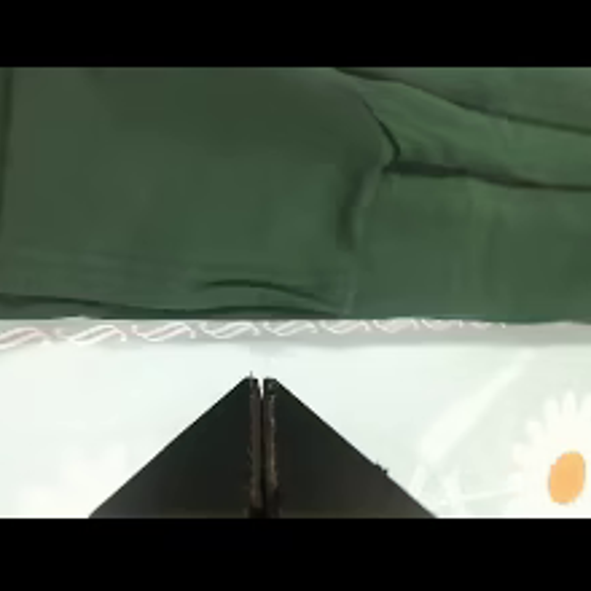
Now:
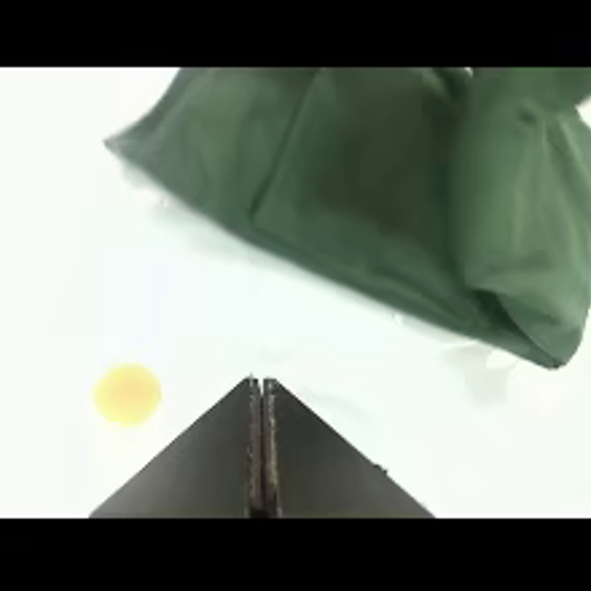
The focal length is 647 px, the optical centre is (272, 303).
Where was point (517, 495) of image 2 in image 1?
out of view
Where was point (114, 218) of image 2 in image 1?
[126, 359]
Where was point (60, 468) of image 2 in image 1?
out of view
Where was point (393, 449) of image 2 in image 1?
out of view
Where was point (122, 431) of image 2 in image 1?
out of view
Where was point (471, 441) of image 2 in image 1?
out of view
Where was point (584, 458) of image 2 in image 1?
out of view
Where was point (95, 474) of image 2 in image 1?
out of view
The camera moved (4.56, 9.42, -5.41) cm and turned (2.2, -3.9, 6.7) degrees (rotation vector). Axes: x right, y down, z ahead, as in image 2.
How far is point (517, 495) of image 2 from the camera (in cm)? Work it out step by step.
In image 1: out of view, so can't triangulate
Depth by eye ≈ 47.5 cm
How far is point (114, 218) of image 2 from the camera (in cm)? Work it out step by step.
In image 1: (126, 359)
Lens distortion: small
Corrected for the turn = (126, 359) rotated by (-2.2, 3.9, -6.7) degrees = (180, 397)
Parallax in y = 397 − 218 = 179 px
Pixels from centre = 397 − 303 = 94 px
Depth = (focal length × move down − pixels from centre × move ahead) ÷ parallax = (647 × 9.42 − 94 × (-5.41)) ÷ 179 = (6094.74 − (-508.54)) ÷ 179 = 6603.28 ÷ 179 = 36.9 cm
